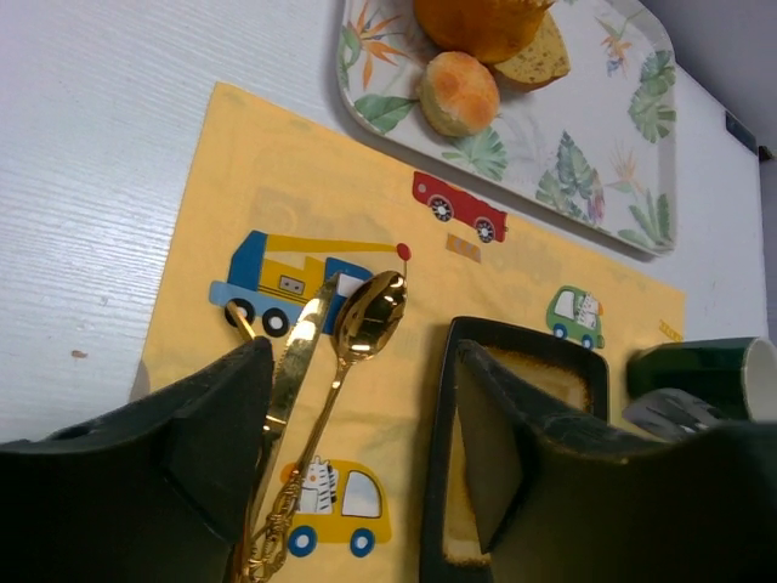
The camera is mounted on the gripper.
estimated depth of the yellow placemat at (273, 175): 12.2 inches
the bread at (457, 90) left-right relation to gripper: right
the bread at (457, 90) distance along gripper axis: 10.3 inches
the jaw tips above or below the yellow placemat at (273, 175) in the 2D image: below
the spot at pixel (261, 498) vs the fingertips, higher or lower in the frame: lower
